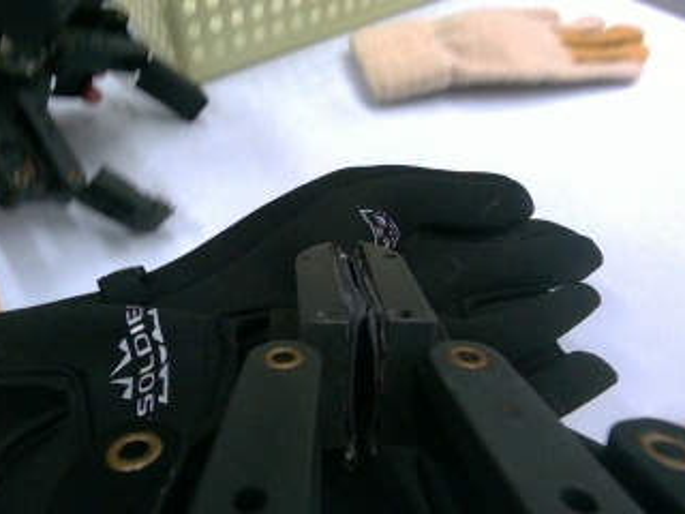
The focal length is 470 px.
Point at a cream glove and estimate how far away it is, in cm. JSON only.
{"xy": [486, 48], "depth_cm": 29.3}
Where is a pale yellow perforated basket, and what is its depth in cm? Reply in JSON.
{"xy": [210, 37], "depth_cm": 29.8}
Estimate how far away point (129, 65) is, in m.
0.260
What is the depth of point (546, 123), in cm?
28.9
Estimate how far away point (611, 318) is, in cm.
20.8
